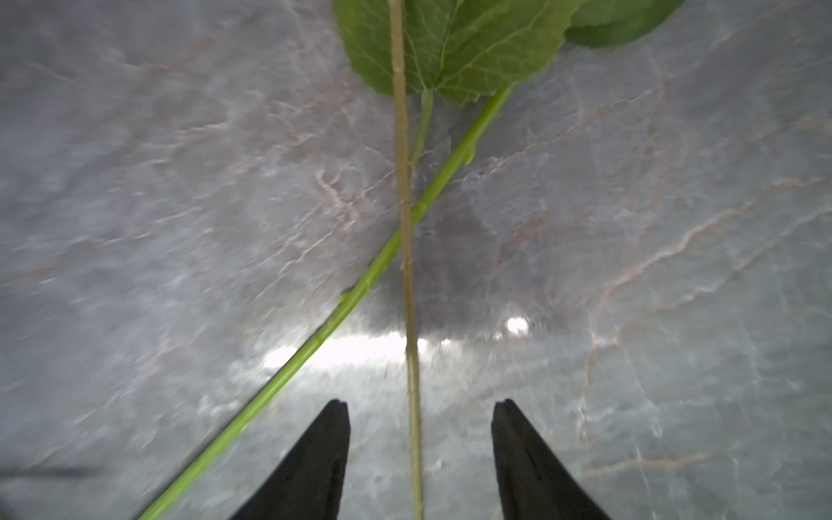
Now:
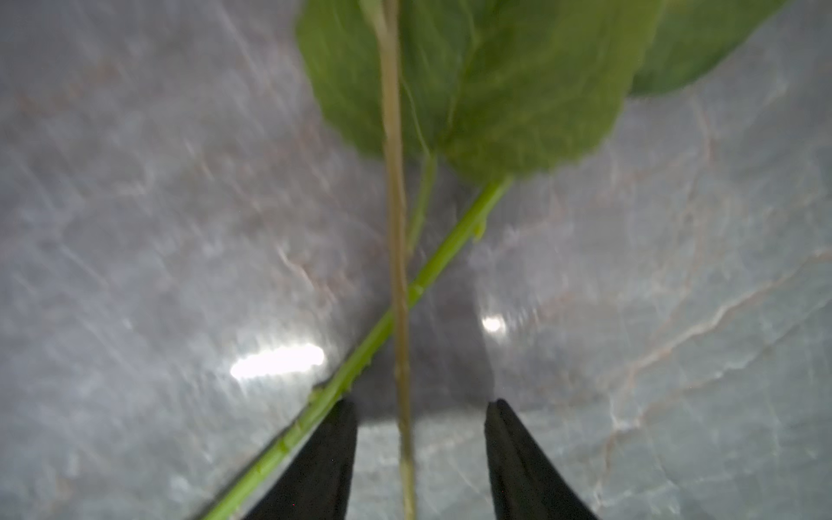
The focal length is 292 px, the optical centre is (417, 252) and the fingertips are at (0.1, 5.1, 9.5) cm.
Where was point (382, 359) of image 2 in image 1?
[395, 267]
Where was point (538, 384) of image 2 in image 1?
[523, 297]
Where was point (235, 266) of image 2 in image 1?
[284, 186]
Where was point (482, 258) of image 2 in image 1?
[473, 181]
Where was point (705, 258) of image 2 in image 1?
[667, 185]
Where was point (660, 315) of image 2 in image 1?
[629, 237]
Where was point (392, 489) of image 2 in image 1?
[400, 385]
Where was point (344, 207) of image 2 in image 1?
[365, 139]
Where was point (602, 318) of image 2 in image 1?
[577, 238]
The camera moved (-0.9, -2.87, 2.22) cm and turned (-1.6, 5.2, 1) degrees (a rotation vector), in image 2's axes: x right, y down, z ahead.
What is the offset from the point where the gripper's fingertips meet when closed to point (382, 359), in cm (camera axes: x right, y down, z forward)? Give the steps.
Match in image 1: (395, 267)
Lens distortion: small
Corrected for the turn = (395, 267) rotated by (1.6, -5.2, -1) degrees = (368, 260)
Parallax in y = 260 - 359 = -99 px
Pixels from centre = 260 - 252 = 8 px
Depth = (focal length * move down - pixels from centre * move ahead) / parallax = (292 * (-2.87) - 8 * 2.22) / (-99) = (-838.04 - 17.76) / (-99) = -855.8 / (-99) = 8.6 cm
Right of the camera: about -1.0 cm
Down from the camera: about 3.0 cm
From the fingertips = (right, down, depth) - fingertips = (-1.0, 3.0, 8.6) - (0.1, 5.1, 9.5) = (-1.1, -2.1, -0.9) cm
Between the fingers? no
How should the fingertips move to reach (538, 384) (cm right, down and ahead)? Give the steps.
Match in image 1: (523, 297)
Lens distortion: small
Corrected for the turn = (523, 297) rotated by (1.6, -5.2, -1) degrees = (494, 286)
Parallax in y = 286 - 384 = -98 px
Pixels from centre = 286 - 252 = 34 px
Depth = (focal length * move down - pixels from centre * move ahead) / parallax = (292 * (-2.87) - 34 * 2.22) / (-98) = (-838.04 - 75.48) / (-98) = -913.52 / (-98) = 9.3 cm
Right of the camera: about 3.9 cm
Down from the camera: about 3.9 cm
From the fingertips = (right, down, depth) - fingertips = (3.9, 3.9, 9.3) - (0.1, 5.1, 9.5) = (3.8, -1.2, -0.2) cm
Between the fingers? maybe
